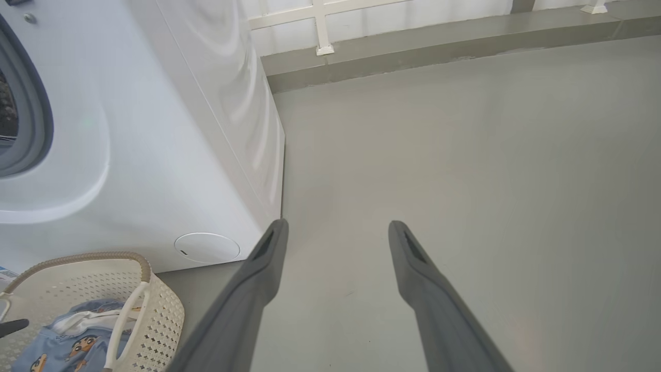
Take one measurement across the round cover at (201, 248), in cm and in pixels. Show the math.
True size: about 10.5 cm
Edge pixels: (175, 248), (239, 248)
Size in the image = 239 - 175 = 64 px
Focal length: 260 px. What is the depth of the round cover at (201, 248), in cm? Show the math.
Distance = focal length * true size / size in the image = 260 * 10.5 / 64 = 42.7 cm
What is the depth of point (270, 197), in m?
0.484
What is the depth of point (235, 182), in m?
0.338
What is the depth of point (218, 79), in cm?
32.9
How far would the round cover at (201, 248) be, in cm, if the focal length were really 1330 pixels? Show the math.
Distance = focal length * true size / size in the image = 1330 * 10.5 / 64 = 218.2 cm
